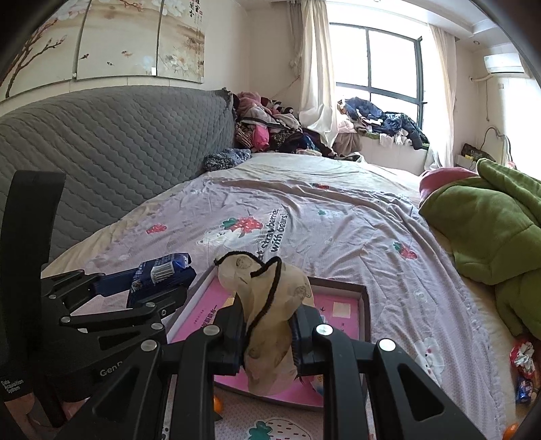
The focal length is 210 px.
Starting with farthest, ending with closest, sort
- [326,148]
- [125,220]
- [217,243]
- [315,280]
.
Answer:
[326,148]
[125,220]
[217,243]
[315,280]

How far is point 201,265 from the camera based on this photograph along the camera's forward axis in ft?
1.431

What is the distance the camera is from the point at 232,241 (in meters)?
0.507

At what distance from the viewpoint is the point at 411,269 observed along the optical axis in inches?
15.48

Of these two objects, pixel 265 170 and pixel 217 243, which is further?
pixel 265 170

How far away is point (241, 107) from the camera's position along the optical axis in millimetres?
1614

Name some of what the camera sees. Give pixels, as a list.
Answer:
- black cord (275, 286)

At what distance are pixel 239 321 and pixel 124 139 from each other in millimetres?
936

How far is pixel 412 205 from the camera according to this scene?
642 millimetres

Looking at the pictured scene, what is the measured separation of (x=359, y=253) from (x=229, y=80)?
7.109 feet

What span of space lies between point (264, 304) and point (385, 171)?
4.712 feet

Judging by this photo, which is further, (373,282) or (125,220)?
(125,220)

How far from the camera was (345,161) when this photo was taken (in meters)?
1.353

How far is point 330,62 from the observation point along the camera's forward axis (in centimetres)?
172.5

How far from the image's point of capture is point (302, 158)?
139.7cm

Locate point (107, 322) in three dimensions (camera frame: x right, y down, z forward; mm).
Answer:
(-92, 49, 85)

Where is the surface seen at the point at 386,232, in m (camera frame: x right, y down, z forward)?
(0.329, -0.011, 0.515)

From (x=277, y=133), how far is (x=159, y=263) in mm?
1797
